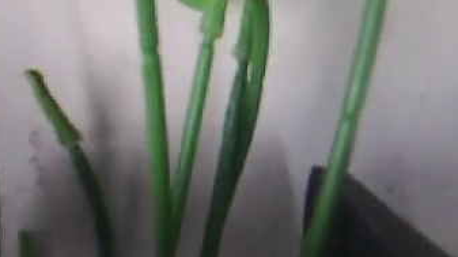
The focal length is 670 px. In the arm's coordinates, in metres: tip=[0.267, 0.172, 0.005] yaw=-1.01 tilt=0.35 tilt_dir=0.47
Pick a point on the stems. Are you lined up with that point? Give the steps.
Stems: pixel (156, 147)
Going straight down, the gripper lands at: (149, 189)
Gap right in the picture ≈ 0.002 m
Gap up in the picture ≈ 0.008 m
Picture right, in the arm's axes = (cos(yaw), sin(yaw)) = (cos(-1.01), sin(-1.01)) = (0.532, -0.847)
Picture up, in the arm's axes = (-sin(yaw), cos(yaw)) = (0.847, 0.532)
Move = gap right × picture right + gap up × picture up = 0.002 × (0.532, -0.847) + 0.008 × (0.847, 0.532) = (0.008, 0.003) m
New position = tip + move = (0.267, 0.172) + (0.008, 0.003) = (0.275, 0.175) m
Distance to move = √(0.008² + 0.003²) = 0.009 m
Lined up (within 0.02 m)? 0.009 < 0.02, so yes
